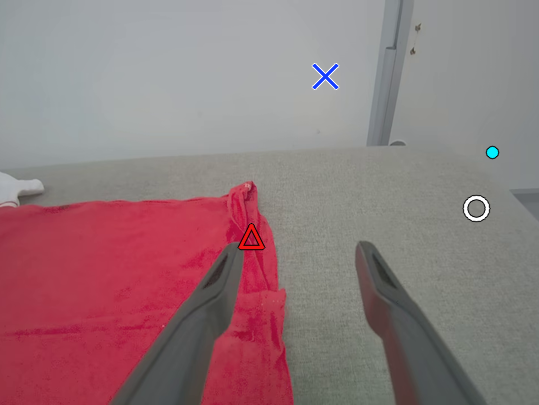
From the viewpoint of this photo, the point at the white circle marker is 11 inches away.
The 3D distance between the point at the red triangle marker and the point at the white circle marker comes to 9 inches.
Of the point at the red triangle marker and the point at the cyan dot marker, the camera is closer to the point at the red triangle marker.
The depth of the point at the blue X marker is 20 inches.
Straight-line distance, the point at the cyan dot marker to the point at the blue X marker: 19 inches.
